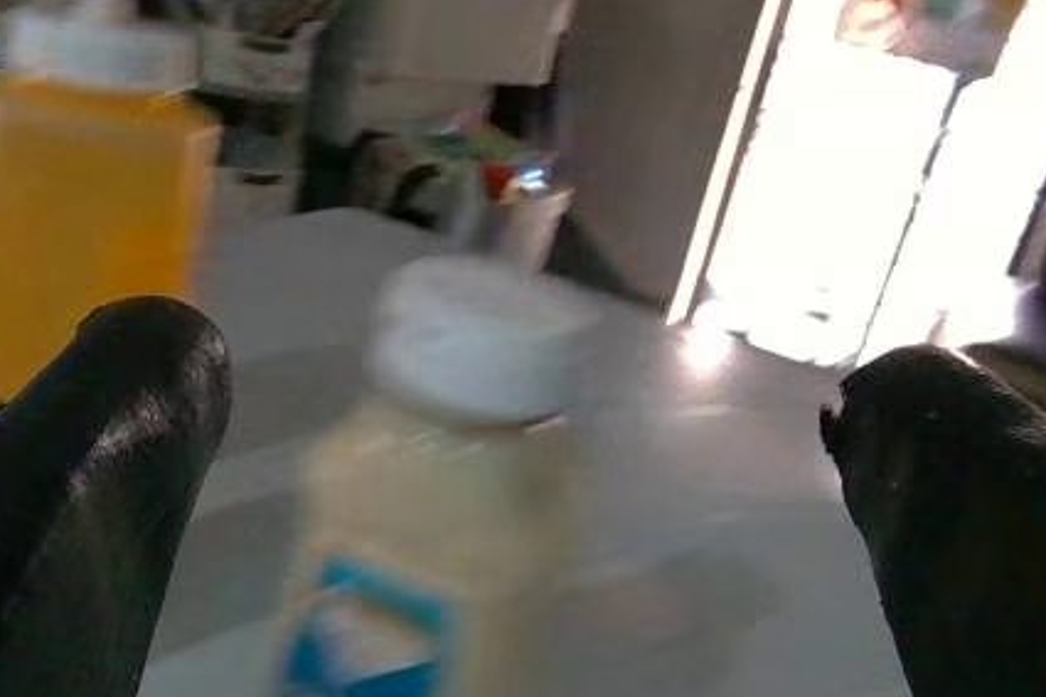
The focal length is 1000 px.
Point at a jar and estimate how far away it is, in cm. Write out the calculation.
Location: (419, 570)
Endpoints: (302, 536), (554, 595)
Span in the image = √((554 − 302)² + (595 − 536)²) = 259 px
Actual span ≈ 5.3 cm
Distance from the camera = focal length × actual span ÷ span in the image = 1000 × 5.3 ÷ 259 = 20.5 cm
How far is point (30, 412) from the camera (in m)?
0.075
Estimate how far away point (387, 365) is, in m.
0.191
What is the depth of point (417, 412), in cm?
18.9
